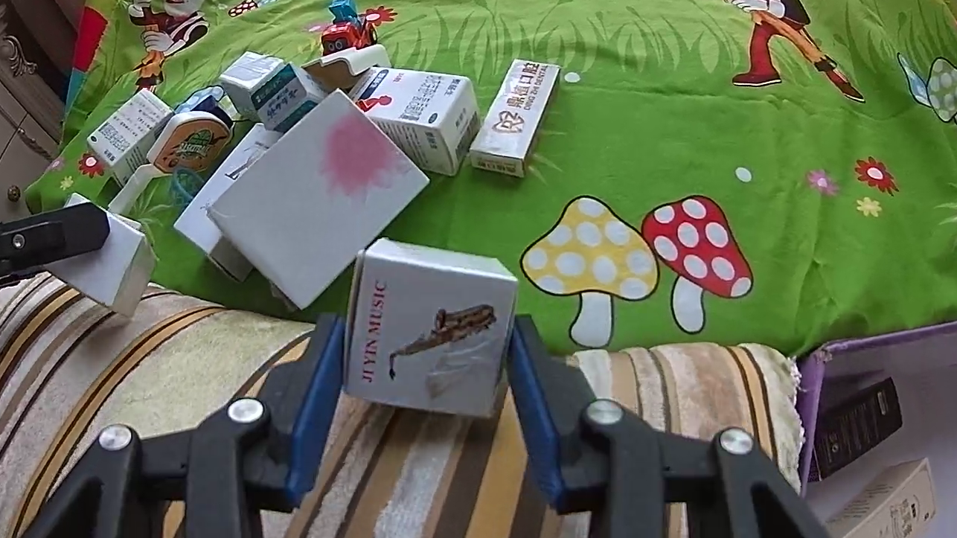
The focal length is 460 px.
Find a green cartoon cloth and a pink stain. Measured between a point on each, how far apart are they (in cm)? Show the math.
Green cartoon cloth: pixel (774, 149), depth ≈ 20.7 cm
Pink stain: pixel (360, 159), depth ≈ 21.5 cm
Difference in the image plane ≈ 23.1 cm
Depth difference = 21.5 − 20.7 = 0.8 cm
Straight-line distance = √(difference in the image plane² + depth difference²) = √(23.1² + 0.8²) = 23.1 cm
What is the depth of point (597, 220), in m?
0.215
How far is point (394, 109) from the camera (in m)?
0.235
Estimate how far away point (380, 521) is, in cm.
9.4
